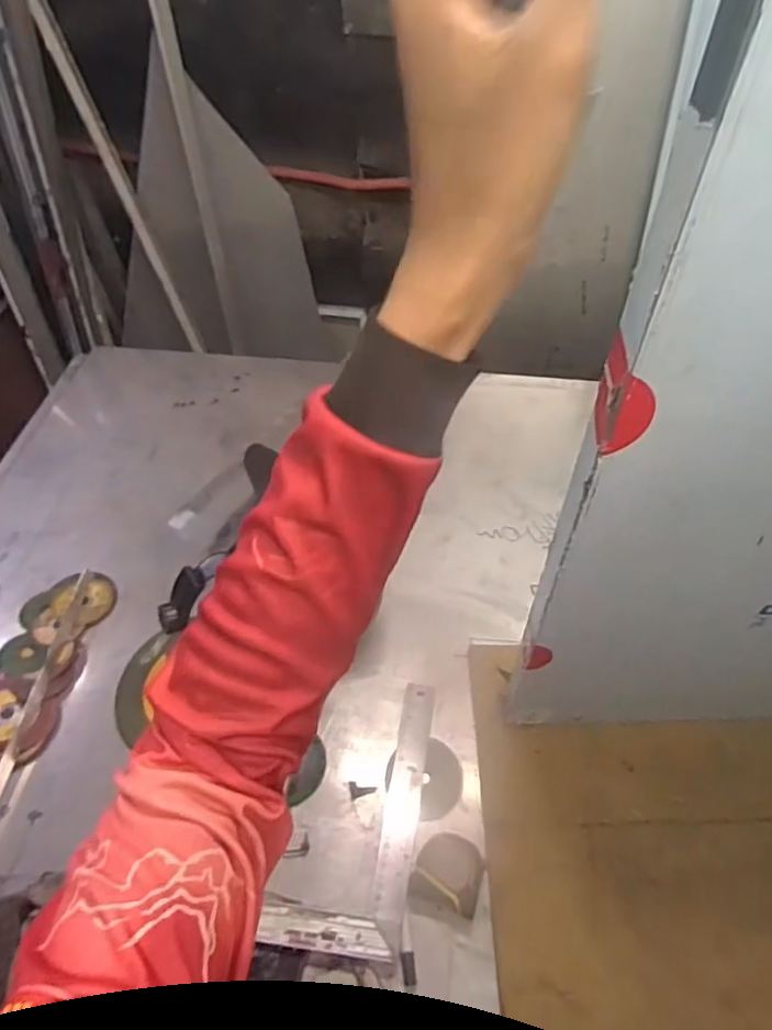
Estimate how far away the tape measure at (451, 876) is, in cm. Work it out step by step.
Opposite edges: (460, 835), (438, 908)
Real size ≈ 8.3 cm
Size in pixels = √((460 - 438)² + (908 - 835)²) = 76 px
Focal length ≈ 640 px
Depth = focal length · real size / size in pixels = 640 · 8.3 / 76 = 69.9 cm
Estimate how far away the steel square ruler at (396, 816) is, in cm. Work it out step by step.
Opposite edges: (410, 683), (363, 962)
Real size ≈ 33.2 cm
Size in pixels = √((410 - 363)² + (962 - 683)²) = 283 px
Depth = focal length · real size / size in pixels = 640 · 33.2 / 283 = 75.1 cm
